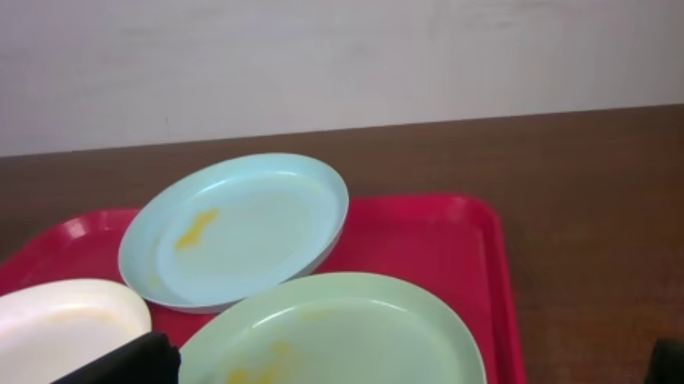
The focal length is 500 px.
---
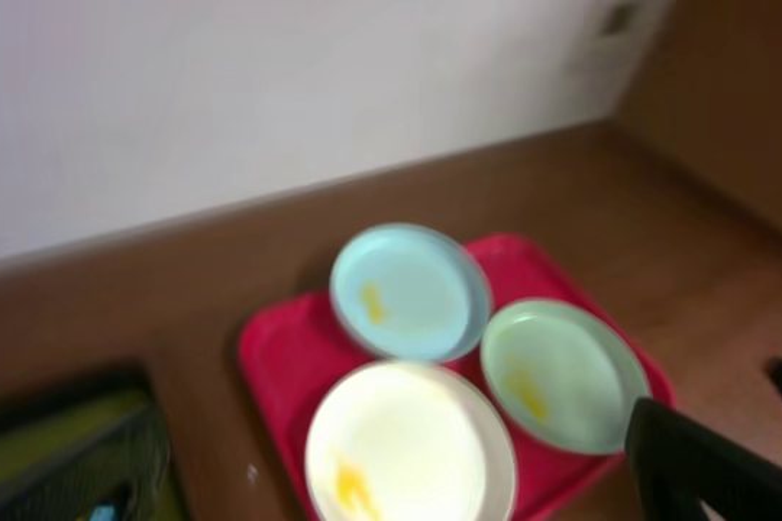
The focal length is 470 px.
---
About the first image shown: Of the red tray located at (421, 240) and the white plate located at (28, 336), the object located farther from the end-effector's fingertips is the white plate.
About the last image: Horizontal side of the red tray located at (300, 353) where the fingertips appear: right
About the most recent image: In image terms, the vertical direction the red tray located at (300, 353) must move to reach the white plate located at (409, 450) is down.
